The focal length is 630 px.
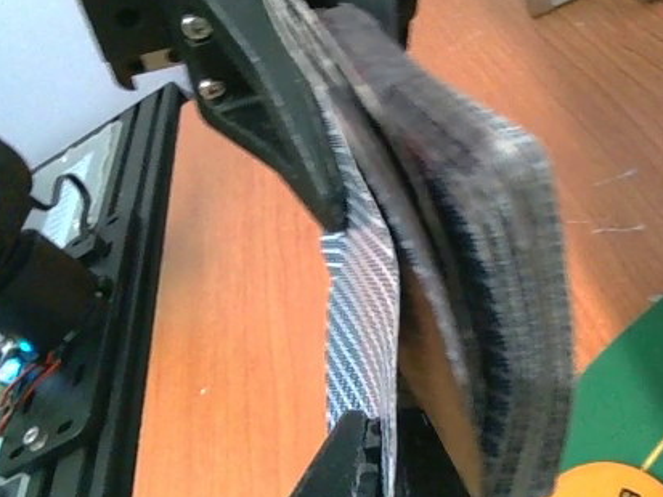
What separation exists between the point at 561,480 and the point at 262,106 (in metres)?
0.149

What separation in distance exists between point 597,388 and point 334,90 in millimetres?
171

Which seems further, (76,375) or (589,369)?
(76,375)

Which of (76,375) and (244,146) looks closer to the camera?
(244,146)

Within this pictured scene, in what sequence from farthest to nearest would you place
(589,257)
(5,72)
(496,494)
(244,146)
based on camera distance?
(5,72), (589,257), (244,146), (496,494)

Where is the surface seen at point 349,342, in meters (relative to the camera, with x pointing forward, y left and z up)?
(0.109, -0.003, -0.016)

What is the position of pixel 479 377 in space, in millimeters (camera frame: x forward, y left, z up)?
(84, -20, -17)

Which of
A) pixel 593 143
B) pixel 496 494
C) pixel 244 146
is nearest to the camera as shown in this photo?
pixel 496 494

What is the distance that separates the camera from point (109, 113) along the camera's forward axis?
675mm

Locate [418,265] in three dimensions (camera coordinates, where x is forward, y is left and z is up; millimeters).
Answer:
(79, -11, -2)

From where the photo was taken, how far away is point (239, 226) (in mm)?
411

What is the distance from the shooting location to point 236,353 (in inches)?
13.20

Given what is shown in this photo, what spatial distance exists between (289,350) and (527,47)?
0.738ft

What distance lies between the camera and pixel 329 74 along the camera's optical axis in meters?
0.093

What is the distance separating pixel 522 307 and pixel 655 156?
230 mm

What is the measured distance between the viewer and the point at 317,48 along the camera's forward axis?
0.324ft

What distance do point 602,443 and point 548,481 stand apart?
0.127m

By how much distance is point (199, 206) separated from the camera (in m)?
0.456

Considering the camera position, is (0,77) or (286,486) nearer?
(286,486)

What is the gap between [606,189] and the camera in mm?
268

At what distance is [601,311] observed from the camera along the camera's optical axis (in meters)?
0.234

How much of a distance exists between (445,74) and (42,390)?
31.3cm

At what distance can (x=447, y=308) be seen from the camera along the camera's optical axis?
3.05 inches
